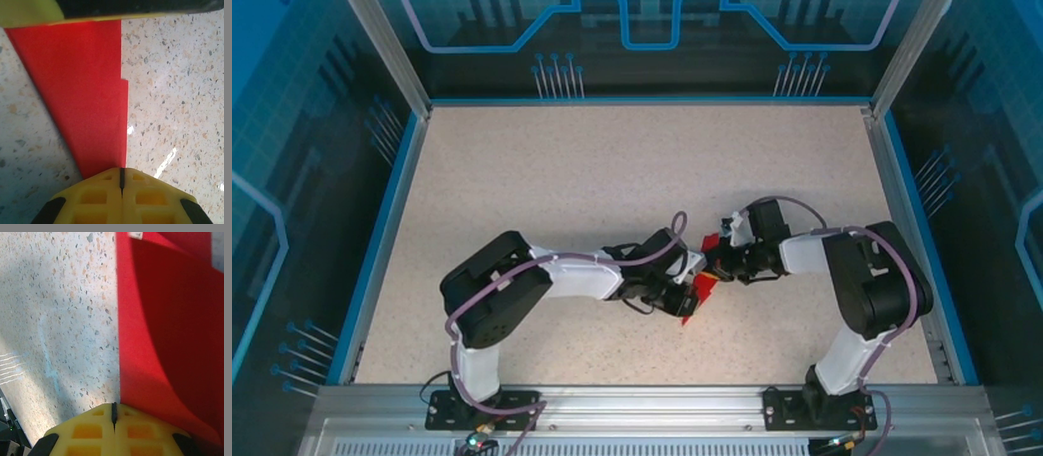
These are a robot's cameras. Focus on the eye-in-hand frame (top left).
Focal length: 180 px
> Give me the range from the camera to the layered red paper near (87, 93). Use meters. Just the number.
0.082
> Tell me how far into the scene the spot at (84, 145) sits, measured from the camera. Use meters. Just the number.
0.083
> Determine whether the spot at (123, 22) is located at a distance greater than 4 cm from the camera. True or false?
True
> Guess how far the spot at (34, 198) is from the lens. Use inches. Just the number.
3.1
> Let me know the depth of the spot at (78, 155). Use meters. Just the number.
0.083
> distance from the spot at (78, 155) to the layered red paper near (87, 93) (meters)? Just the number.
0.028
